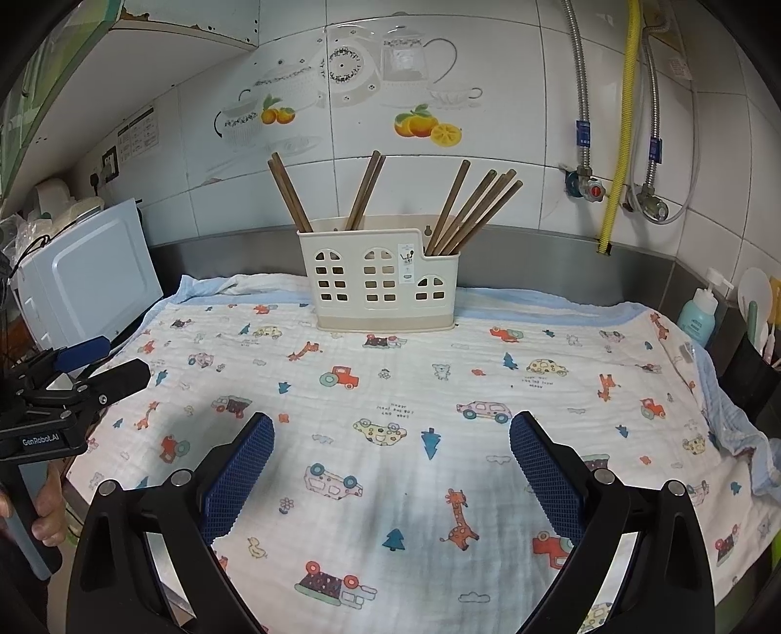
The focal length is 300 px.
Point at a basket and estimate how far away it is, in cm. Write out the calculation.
Pixel: (372, 280)
Endpoints: (308, 277), (457, 270)
Span in the image = √((457 − 308)² + (277 − 270)²) = 149 px
Real span ≈ 18.8 cm
Distance = focal length × real span / span in the image = 300 × 18.8 / 149 = 37.9 cm
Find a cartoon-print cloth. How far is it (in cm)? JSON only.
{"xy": [391, 511], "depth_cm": 20.7}
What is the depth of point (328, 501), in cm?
21.6
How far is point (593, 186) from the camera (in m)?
0.304
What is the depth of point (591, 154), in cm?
33.0
